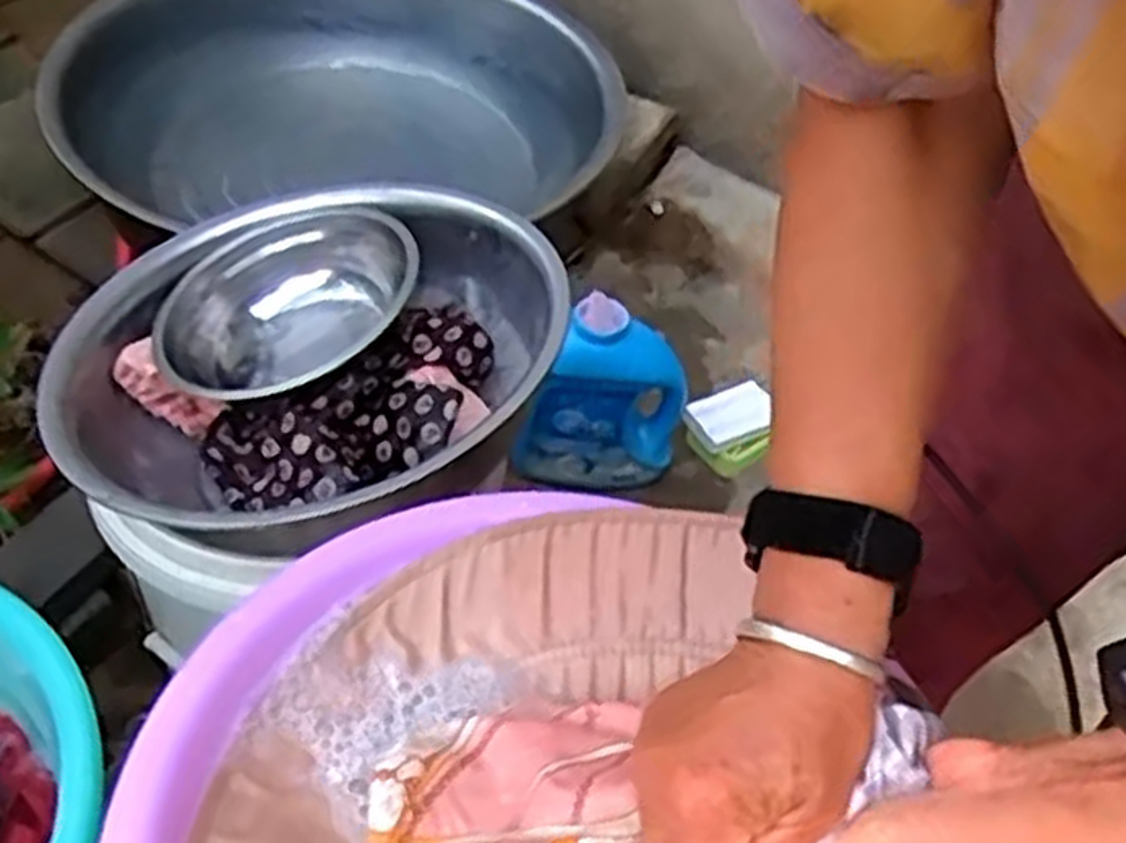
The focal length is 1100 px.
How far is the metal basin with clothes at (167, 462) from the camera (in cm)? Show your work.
Opposite edges: (53, 459), (566, 270)
True span ≈ 40.6 cm
Apparent span = √((566 - 53)² + (459 - 270)²) = 547 px
Depth = focal length · true span / apparent span = 1100 · 40.6 / 547 = 81.6 cm
